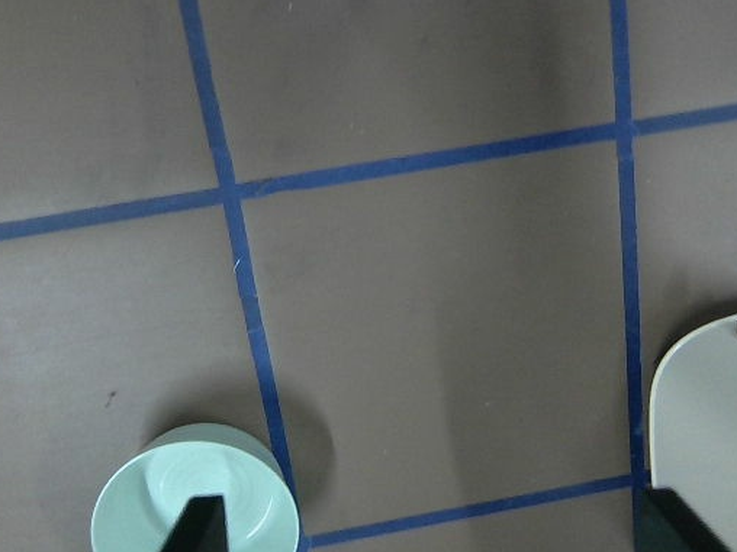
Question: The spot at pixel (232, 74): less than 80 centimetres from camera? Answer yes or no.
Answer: Yes.

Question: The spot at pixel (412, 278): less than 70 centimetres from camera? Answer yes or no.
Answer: Yes.

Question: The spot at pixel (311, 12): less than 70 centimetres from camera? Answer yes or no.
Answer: Yes.

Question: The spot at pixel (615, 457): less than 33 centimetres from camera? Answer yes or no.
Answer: No.

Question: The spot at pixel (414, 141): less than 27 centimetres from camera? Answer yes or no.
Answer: No.

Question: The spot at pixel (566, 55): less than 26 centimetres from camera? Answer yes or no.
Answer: No.

